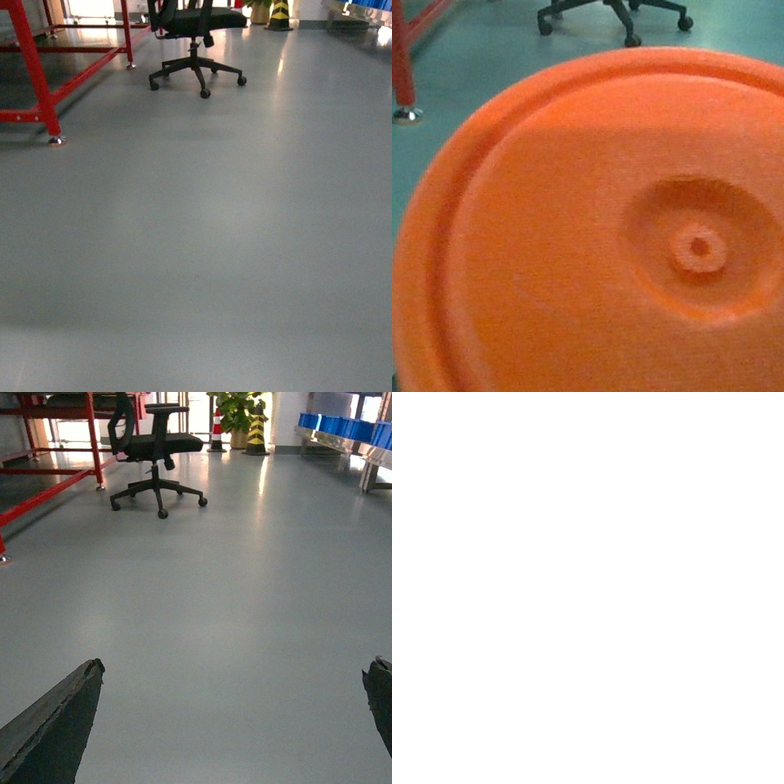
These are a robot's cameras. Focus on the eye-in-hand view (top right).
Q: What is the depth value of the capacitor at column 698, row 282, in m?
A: approx. 0.069 meters
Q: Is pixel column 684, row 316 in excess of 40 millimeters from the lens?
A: yes
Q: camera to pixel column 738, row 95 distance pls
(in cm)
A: approx. 7.4 centimeters
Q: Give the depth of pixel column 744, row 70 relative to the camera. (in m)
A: approx. 0.074 meters
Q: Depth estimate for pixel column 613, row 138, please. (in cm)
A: approx. 7.4 centimeters
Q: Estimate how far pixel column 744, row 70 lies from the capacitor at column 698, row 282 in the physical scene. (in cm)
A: approx. 2.9 centimeters
